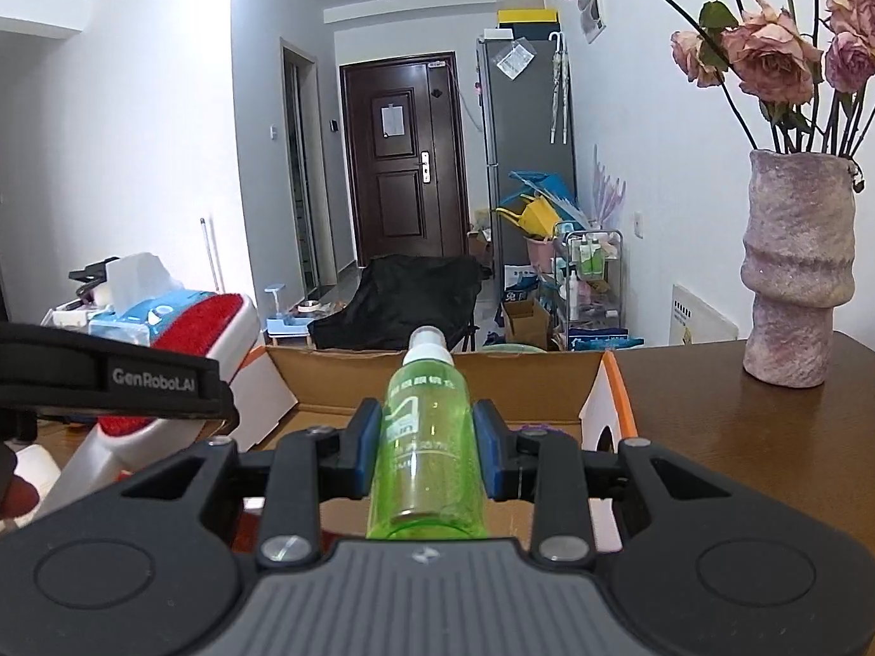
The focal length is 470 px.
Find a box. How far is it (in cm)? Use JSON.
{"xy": [526, 320], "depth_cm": 221.5}
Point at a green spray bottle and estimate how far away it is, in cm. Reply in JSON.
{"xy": [427, 491], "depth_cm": 10.0}
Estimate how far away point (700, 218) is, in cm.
114.6
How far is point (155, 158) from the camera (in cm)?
257.2
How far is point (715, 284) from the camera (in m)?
1.081
